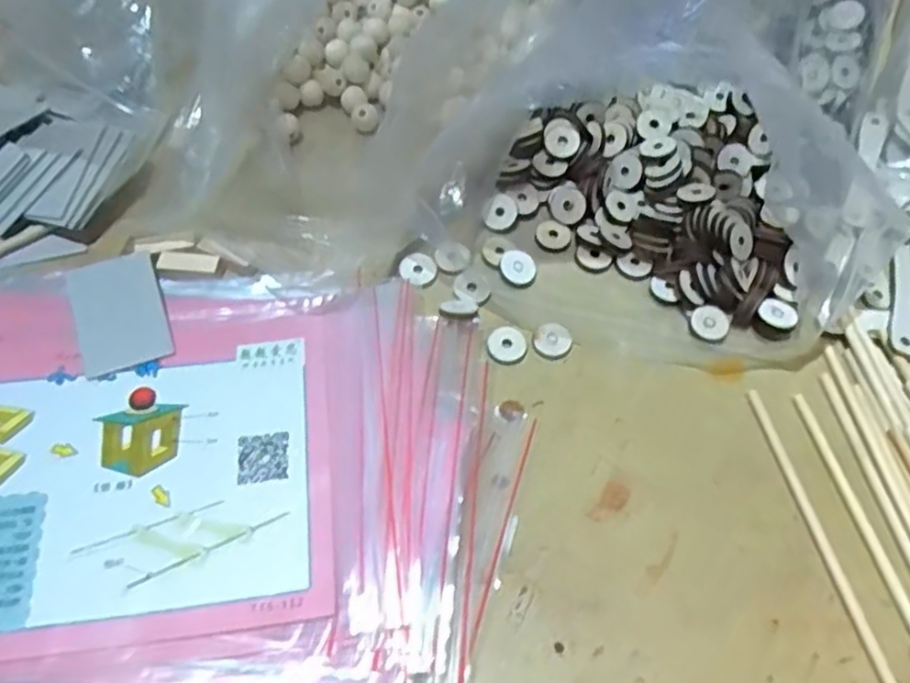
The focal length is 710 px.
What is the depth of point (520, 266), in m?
0.37
